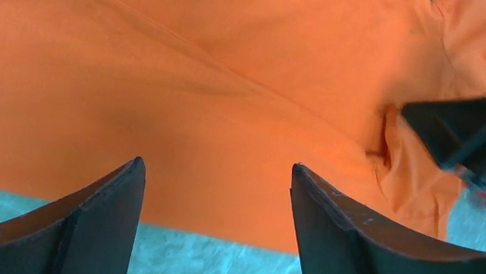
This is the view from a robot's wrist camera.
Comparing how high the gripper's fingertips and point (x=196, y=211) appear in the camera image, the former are higher.
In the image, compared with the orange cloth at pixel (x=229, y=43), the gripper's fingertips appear lower.
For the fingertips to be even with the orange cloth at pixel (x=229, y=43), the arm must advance 144 mm.
